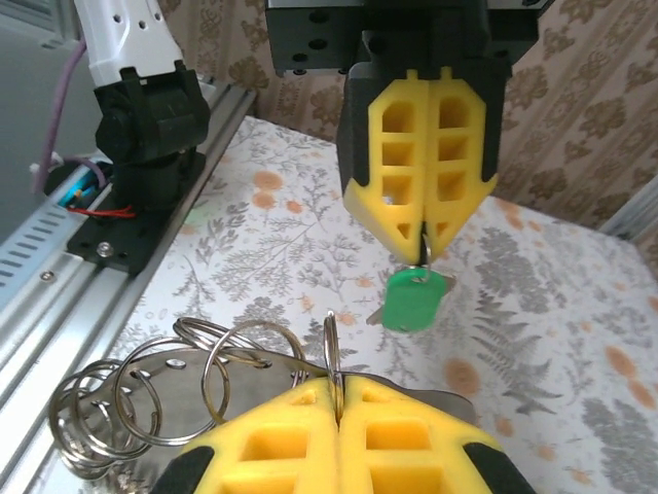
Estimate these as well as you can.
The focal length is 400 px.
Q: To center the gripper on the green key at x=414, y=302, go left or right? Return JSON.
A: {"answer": "right"}
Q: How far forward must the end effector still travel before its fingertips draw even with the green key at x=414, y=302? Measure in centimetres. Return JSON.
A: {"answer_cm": 6.0}
